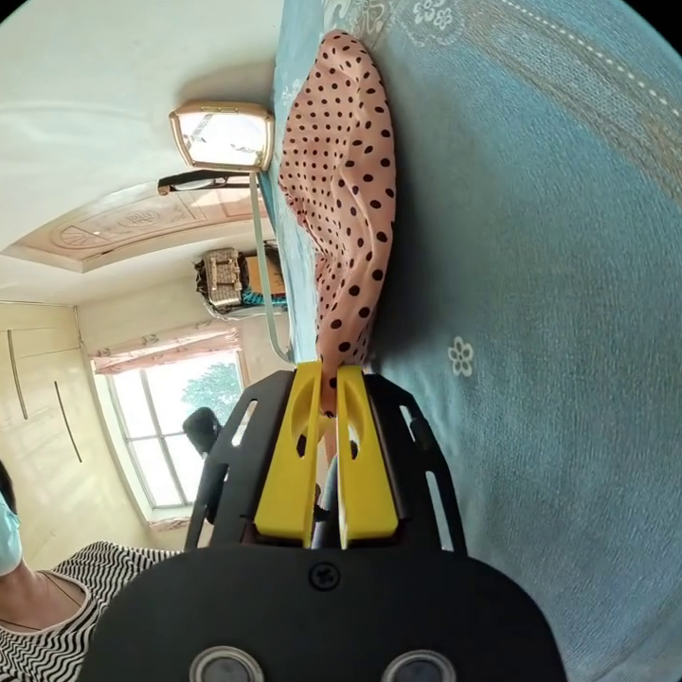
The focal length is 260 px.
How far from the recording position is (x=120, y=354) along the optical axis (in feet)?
10.758

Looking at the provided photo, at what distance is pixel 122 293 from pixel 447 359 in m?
4.669

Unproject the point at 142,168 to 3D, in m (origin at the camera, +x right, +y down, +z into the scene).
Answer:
(-1.072, -1.004, 1.054)

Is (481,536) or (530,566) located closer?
(530,566)

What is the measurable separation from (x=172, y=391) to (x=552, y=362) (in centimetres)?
486.5

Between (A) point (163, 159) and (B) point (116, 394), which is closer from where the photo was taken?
(A) point (163, 159)

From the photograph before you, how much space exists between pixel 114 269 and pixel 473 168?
3.594 m

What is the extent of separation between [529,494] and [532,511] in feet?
0.034

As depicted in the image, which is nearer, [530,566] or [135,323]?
[530,566]

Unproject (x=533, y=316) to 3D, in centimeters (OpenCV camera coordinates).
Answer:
(10.2, -1.5, 12.1)

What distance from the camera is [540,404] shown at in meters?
0.118

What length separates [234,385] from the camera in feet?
13.480

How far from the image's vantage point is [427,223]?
196 mm

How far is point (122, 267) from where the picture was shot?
2412 mm

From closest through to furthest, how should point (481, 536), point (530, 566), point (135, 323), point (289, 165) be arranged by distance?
point (530, 566)
point (481, 536)
point (289, 165)
point (135, 323)

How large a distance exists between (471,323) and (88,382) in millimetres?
5331

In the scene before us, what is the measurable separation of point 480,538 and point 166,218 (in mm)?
2748

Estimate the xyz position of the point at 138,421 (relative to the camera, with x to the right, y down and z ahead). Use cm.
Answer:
(-367.2, 135.9, 379.2)

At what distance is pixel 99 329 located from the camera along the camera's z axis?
10.454ft

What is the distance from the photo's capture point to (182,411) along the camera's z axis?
394.1 cm

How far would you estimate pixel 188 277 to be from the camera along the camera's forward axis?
11.726ft

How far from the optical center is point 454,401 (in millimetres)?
193

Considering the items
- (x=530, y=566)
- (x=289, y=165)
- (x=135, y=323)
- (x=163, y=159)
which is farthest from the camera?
(x=135, y=323)
